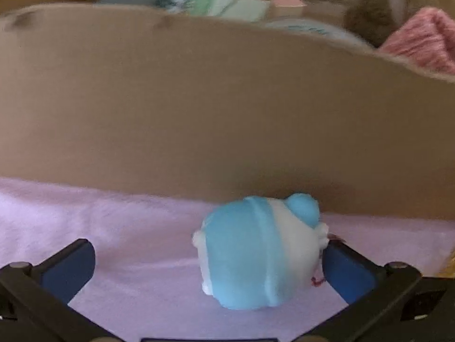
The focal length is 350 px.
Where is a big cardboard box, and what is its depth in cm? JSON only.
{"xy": [60, 88], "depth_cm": 10.4}
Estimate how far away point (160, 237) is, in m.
0.157
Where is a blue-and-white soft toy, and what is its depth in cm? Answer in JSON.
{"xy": [258, 247], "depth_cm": 11.7}
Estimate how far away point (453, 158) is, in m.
0.116
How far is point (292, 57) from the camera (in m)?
0.086
